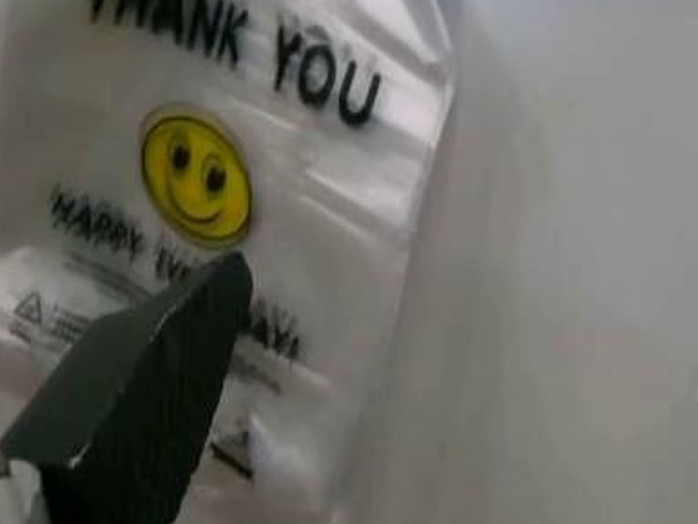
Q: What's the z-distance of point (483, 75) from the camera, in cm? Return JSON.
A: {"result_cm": 42.5}
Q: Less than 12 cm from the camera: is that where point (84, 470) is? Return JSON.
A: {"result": true}
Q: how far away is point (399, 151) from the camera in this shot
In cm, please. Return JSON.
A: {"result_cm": 38.8}
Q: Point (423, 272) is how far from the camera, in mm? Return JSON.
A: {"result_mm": 455}
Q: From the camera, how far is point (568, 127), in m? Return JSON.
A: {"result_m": 0.416}
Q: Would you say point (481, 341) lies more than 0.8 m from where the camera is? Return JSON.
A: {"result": false}
